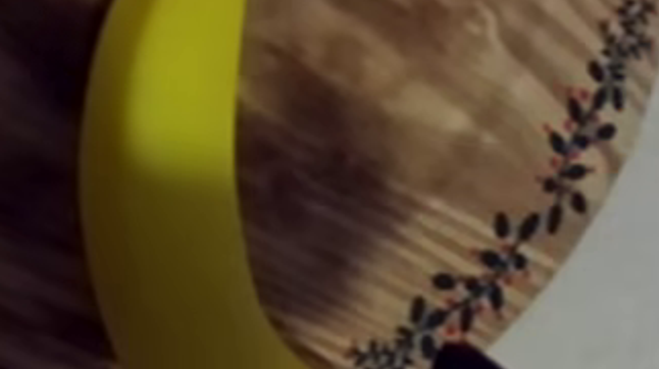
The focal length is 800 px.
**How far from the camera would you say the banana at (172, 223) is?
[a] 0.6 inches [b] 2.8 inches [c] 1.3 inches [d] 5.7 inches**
d

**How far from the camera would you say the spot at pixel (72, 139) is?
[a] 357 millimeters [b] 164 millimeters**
b

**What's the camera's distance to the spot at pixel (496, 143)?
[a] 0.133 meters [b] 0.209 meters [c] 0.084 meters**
b

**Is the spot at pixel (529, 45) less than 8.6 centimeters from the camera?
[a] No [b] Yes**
a

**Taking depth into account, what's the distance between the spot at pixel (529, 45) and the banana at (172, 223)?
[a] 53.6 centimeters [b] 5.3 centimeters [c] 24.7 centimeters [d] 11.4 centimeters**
d

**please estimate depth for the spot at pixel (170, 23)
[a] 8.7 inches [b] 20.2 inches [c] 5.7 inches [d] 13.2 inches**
c

